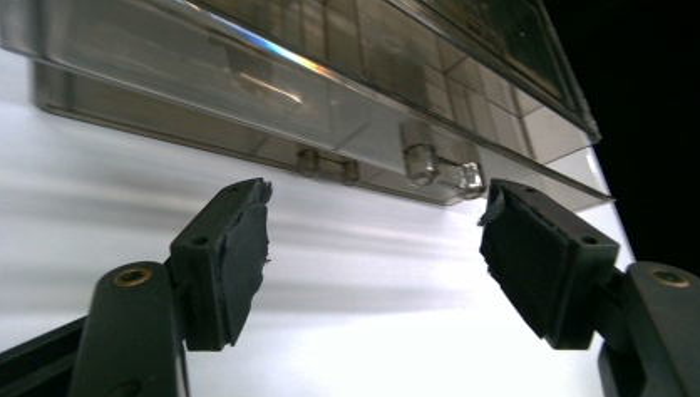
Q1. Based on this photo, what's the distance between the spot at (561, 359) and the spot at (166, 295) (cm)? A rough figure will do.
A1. 32 centimeters.

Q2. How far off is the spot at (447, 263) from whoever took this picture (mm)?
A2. 237 millimeters.

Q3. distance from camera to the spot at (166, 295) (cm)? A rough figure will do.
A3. 6 centimeters.

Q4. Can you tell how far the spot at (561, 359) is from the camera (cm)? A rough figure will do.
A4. 29 centimeters.

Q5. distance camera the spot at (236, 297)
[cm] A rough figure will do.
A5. 8 centimeters.

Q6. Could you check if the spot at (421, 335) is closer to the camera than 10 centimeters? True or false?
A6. False.

